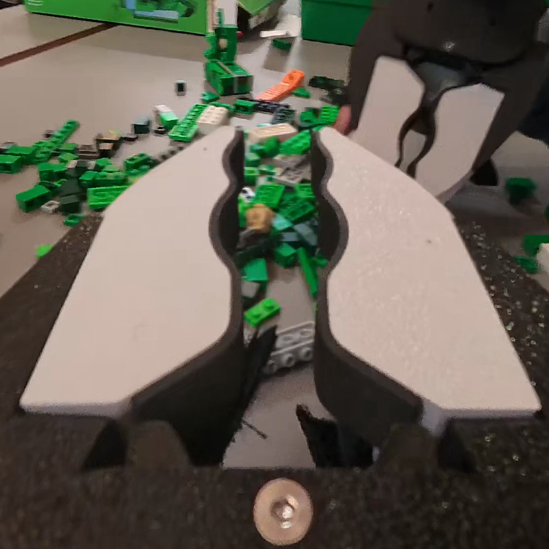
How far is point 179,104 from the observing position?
406mm

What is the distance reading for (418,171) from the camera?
23.0cm

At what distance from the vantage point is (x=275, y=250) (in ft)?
0.844

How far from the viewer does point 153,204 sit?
0.097 m

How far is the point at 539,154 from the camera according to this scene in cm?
36.9

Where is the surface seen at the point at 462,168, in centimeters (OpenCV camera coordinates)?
(8.9, -5.3, 22.6)

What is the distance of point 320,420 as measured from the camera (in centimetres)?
19.3

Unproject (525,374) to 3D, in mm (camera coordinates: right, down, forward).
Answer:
(34, 12, 72)

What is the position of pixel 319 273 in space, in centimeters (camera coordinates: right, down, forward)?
(2.3, -0.4, 24.9)

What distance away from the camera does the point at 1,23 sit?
565 millimetres

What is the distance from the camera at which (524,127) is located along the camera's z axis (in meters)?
0.306

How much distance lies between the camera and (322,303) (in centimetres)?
8.0
